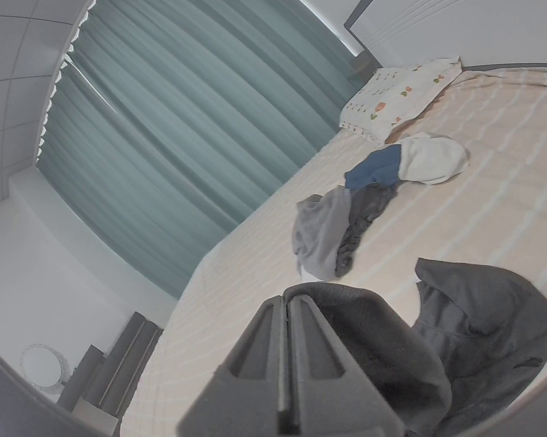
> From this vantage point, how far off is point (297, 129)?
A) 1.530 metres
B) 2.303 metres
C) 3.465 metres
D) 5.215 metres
A) 1.530 metres
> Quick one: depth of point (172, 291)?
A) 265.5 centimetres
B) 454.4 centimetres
A) 265.5 centimetres
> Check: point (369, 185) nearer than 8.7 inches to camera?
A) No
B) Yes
A) No
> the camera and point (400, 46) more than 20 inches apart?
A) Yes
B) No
A) Yes
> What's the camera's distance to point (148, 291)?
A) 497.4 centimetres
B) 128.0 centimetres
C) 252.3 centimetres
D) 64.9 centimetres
C) 252.3 centimetres
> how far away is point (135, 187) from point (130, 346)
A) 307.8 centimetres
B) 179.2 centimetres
B) 179.2 centimetres
